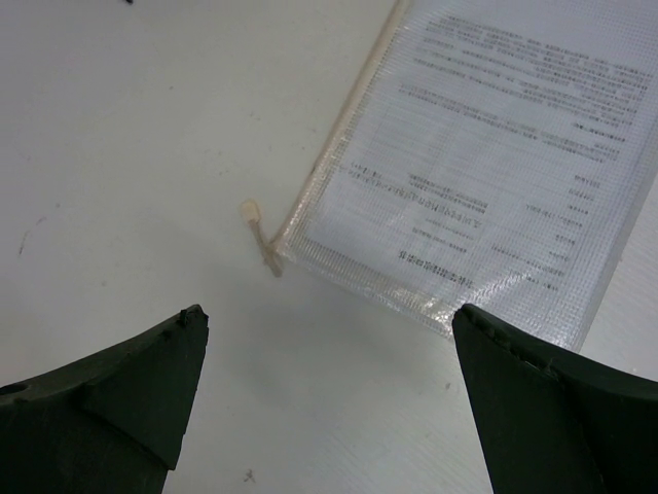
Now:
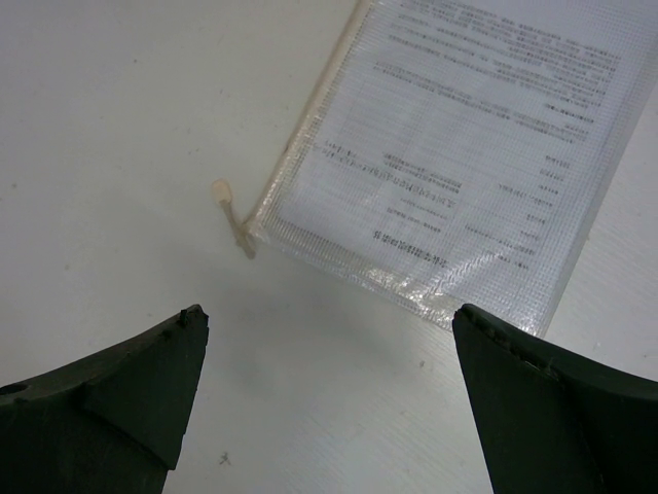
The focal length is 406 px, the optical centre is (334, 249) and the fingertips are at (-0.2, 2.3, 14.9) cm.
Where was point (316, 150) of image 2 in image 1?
[342, 171]
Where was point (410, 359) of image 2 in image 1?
[436, 381]
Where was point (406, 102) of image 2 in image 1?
[431, 123]
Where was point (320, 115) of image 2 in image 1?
[346, 137]
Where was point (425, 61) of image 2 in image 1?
[450, 82]
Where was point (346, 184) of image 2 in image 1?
[372, 204]
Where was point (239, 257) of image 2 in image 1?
[265, 276]
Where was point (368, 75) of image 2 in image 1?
[393, 98]
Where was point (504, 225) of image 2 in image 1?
[532, 246]
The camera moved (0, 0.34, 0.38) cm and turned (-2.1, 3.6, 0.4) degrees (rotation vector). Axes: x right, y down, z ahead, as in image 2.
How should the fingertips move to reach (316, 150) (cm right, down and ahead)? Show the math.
Match in image 1: (342, 171)
Lens distortion: small
Without the rotation = (342, 171) rotated by (2.1, -3.6, -0.4) degrees = (316, 155)
Parallax in y = 155 − 150 = 5 px, too small to triangulate
Estimated depth ≈ 32.6 cm
Right of the camera = (x − centre x) × depth ÷ focal length = (316 − 334) × 32.6 ÷ 406 = -1.4 cm
Down from the camera = (y − centre y) × depth ÷ focal length = (150 − 249) × 32.6 ÷ 406 = -7.9 cm
Offset = (right, down, depth) − fingertips = (-1.4, -7.9, 32.6) − (-0.2, 2.3, 14.9) = (-1.2, -10.2, 17.7) cm
If I closed now, would that point be between the fingertips? no
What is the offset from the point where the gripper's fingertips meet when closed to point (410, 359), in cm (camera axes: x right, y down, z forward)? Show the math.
Match in image 1: (436, 381)
Lens distortion: small
Without the rotation = (436, 381) rotated by (2.1, -3.6, -0.4) degrees = (409, 362)
Parallax in y = 362 − 359 = 3 px, too small to triangulate
Estimated depth ≈ 30.1 cm
Right of the camera = (x − centre x) × depth ÷ focal length = (410 − 334) × 30.1 ÷ 406 = 5.6 cm
Down from the camera = (y − centre y) × depth ÷ focal length = (359 − 249) × 30.1 ÷ 406 = 8.2 cm
Offset = (right, down, depth) − fingertips = (5.6, 8.2, 30.1) − (-0.2, 2.3, 14.9) = (5.8, 5.9, 15.2) cm
If I closed now, would that point be between the fingertips? no
